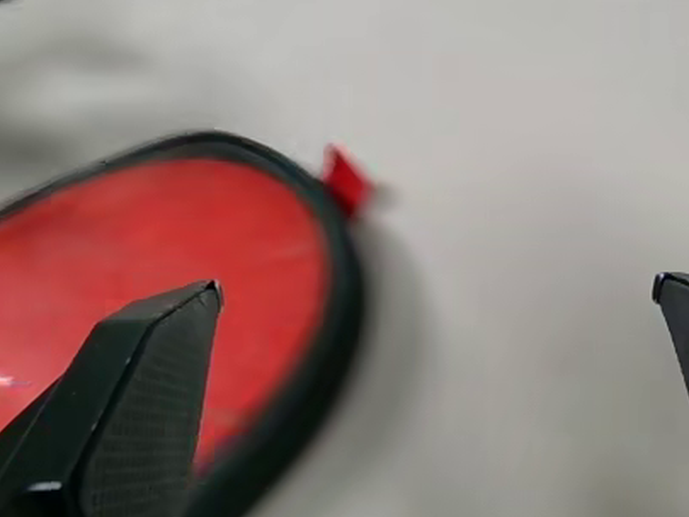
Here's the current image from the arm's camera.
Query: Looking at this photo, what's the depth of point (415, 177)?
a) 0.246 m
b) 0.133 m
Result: a
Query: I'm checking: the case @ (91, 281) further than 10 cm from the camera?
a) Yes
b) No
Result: a
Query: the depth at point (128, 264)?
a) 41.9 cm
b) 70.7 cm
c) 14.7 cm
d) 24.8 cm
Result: d
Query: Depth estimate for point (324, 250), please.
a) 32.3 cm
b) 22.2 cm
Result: b
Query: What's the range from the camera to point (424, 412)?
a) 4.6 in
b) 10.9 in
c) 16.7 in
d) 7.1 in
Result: d
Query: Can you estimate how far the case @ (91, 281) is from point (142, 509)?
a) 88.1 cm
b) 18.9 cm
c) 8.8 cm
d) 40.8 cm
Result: b
